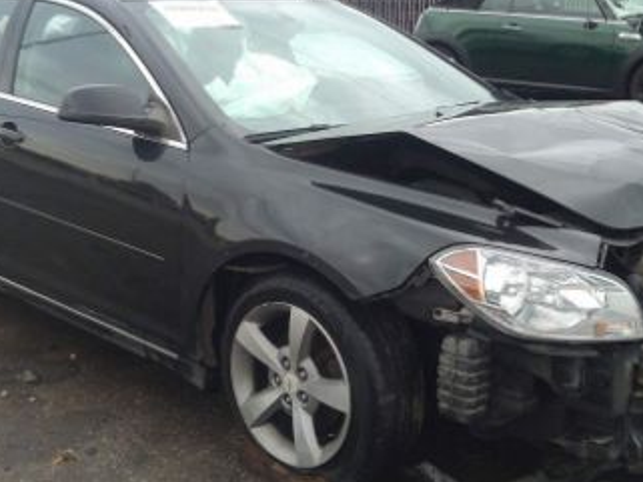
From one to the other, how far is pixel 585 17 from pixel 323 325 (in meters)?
8.23

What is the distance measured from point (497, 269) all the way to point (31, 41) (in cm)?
233

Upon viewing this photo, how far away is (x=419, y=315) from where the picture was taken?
2567mm

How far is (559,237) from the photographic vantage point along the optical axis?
101 inches

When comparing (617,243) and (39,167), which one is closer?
(617,243)

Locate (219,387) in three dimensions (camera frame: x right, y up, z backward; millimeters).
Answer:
(-374, -535, -3336)

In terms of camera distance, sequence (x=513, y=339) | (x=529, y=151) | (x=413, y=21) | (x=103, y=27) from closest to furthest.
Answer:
(x=513, y=339) < (x=529, y=151) < (x=103, y=27) < (x=413, y=21)

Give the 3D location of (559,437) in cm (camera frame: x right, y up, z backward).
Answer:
(64, -53, -251)

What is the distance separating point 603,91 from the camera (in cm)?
1007

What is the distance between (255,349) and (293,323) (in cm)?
21

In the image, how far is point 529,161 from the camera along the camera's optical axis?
112 inches

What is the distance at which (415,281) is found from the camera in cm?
257

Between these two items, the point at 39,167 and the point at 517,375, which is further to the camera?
the point at 39,167

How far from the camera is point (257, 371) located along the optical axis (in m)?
3.10

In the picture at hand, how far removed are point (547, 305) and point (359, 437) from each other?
0.71 metres

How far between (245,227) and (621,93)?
8025mm

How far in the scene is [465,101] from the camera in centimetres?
386

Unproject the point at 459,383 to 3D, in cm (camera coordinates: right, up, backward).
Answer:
(37, -38, -248)

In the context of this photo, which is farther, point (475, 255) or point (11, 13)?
point (11, 13)

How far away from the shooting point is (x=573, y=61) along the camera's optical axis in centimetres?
1009

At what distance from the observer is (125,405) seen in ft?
11.9

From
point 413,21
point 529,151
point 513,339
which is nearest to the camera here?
point 513,339

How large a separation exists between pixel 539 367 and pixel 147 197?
1.51m
